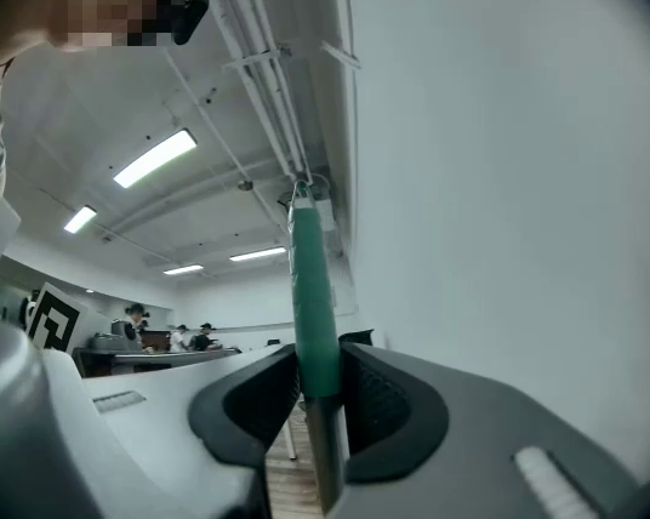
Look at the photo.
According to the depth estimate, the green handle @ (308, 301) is 10.0 cm from the camera.
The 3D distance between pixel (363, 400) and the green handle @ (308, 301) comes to 5.9 cm.
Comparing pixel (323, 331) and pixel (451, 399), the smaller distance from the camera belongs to pixel (451, 399).
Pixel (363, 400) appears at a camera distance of 7.7 cm.
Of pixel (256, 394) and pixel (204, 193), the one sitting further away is pixel (204, 193).
